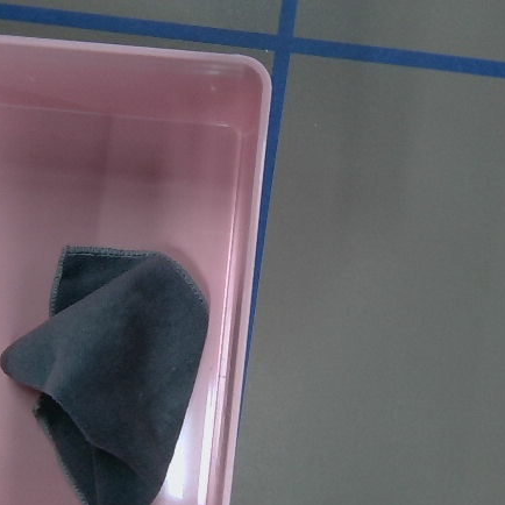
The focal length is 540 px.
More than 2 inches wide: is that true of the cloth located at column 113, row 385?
yes
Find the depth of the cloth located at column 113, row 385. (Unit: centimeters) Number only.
32.2
